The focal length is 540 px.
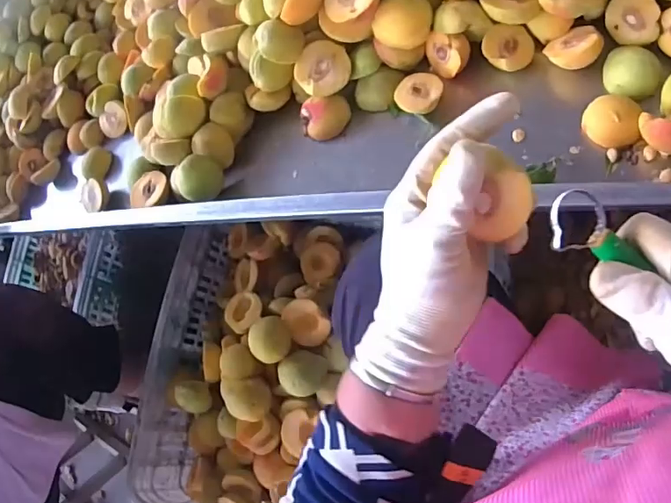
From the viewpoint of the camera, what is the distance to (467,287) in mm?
323

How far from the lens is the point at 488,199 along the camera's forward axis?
0.308 m

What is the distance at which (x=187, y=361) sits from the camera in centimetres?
89.8

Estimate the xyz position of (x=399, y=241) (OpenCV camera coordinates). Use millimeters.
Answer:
(39, -6, 324)

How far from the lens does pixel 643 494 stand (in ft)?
0.718

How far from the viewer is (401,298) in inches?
12.60

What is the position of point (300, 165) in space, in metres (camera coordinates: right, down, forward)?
(-0.045, -0.105, 0.659)

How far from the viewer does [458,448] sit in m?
0.350

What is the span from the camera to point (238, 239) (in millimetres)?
888

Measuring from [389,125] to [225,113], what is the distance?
0.713ft

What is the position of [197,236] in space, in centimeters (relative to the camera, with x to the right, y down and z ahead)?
(-22.6, -2.4, 86.4)

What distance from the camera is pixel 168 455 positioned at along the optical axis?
0.857m

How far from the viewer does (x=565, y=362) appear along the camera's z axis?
47.6 centimetres
